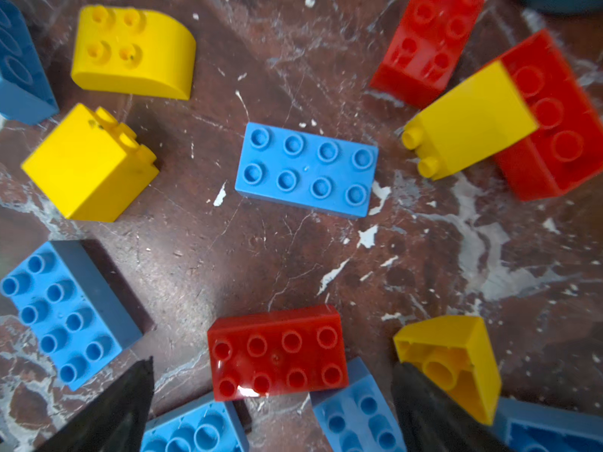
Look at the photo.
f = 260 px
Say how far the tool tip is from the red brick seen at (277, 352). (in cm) Approx. 2.7 cm.
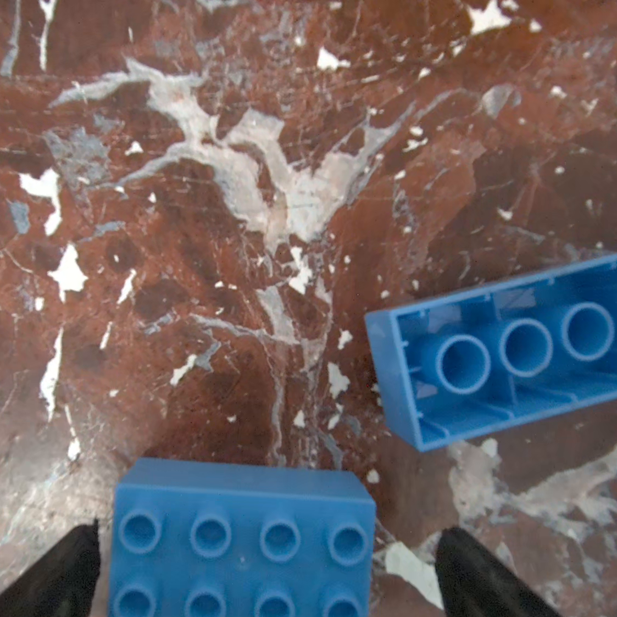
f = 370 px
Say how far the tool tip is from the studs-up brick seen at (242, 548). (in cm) Approx. 0.7 cm.
